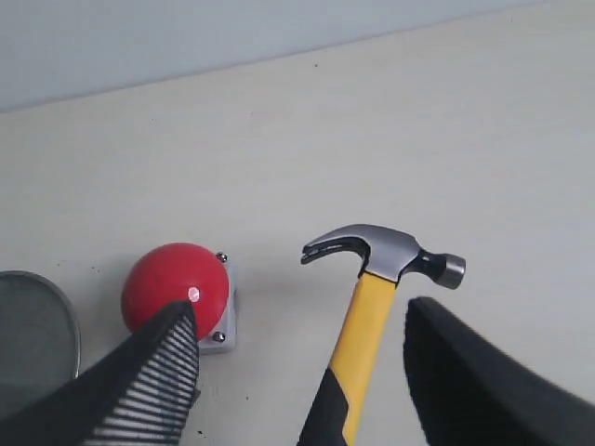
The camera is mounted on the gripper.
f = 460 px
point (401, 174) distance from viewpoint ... 435mm
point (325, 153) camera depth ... 464mm
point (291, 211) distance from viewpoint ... 445mm
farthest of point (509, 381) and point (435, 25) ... point (435, 25)
